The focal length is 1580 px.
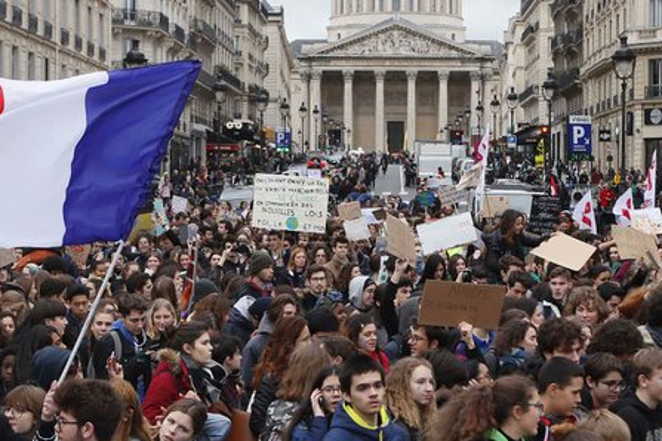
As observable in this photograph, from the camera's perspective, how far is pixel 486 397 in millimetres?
6336

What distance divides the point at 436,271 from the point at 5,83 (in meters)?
5.81

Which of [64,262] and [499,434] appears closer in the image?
[499,434]

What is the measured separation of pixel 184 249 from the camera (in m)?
19.8

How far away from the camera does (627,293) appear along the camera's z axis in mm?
12884

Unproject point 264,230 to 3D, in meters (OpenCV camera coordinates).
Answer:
(-0.97, 0.14, 22.94)

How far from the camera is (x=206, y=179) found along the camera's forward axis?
58.0m

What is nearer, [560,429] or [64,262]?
[560,429]

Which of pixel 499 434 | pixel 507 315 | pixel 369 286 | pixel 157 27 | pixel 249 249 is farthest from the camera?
pixel 157 27

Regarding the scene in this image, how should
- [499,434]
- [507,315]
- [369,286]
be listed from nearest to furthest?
[499,434] → [507,315] → [369,286]

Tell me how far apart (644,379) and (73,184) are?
301 cm

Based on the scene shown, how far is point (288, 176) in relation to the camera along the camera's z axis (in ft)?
65.3

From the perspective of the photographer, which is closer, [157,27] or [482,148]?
[482,148]

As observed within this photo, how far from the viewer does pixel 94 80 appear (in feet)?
26.7

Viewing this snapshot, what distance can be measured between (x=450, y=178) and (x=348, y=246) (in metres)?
34.5

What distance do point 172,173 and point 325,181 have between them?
156 ft

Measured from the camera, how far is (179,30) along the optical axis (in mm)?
72990

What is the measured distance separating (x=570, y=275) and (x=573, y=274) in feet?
4.83

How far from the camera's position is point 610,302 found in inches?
495

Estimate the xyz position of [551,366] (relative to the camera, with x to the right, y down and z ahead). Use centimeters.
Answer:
(103, 68, 744)

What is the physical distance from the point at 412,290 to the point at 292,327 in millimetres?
4965

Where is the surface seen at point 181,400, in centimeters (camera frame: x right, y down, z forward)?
(-71, 86, 754)

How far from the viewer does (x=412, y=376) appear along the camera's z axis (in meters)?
7.14
